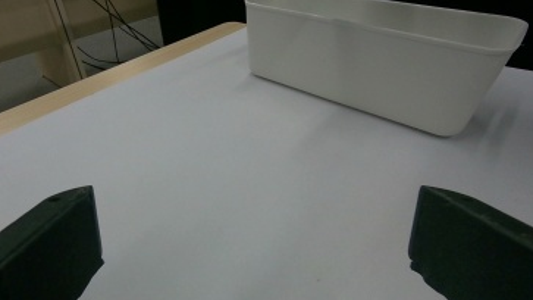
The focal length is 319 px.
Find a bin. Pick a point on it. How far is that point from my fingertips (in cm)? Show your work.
Where the fingertips would meet: at (258, 192), depth ≈ 11.2 cm
Bin: at (374, 63), depth ≈ 32.2 cm
Ahead = object depth − fingertip depth = 32.2 − 11.2 = 21.0 cm
Right of the fingertips ≈ 14.0 cm
Down from the fingertips ≈ -11.8 cm
Distance = √(ahead² + right² + down²) = √(21.0² + 14.0² + (-11.8)²) = 27.9 cm
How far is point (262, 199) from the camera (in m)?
0.27
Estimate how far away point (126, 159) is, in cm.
31.3
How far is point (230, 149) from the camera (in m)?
0.32
